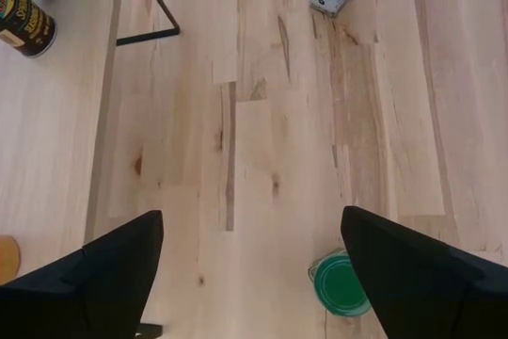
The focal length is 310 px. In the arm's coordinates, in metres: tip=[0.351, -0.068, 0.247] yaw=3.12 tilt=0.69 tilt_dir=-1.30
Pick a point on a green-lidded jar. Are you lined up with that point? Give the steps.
Green-lidded jar: at (341, 285)
Going straight down, the gripper lands at: (287, 256)
Error right in the image ~ 0.044 m
Error up in the image ~ -0.026 m
Image right, in the arm's axes = (cos(yaw), sin(yaw)) = (cos(3.12), sin(3.12)) = (-1.000, 0.022)
Image up, in the arm's axes = (-sin(yaw), cos(yaw)) = (-0.022, -1.000)
Move = error right * image right + error up * image up = 0.044 * (-1.000, 0.022) + (-0.026) * (-0.022, -1.000) = (-0.043, 0.027) m
Goal = tip + move = (0.351, -0.068) + (-0.043, 0.027) = (0.308, -0.041) m
Distance to move = sqrt((-0.043)**2 + 0.027**2) = 0.051 m
Lined up (within 0.02 m)? 0.051 >= 0.02, so no
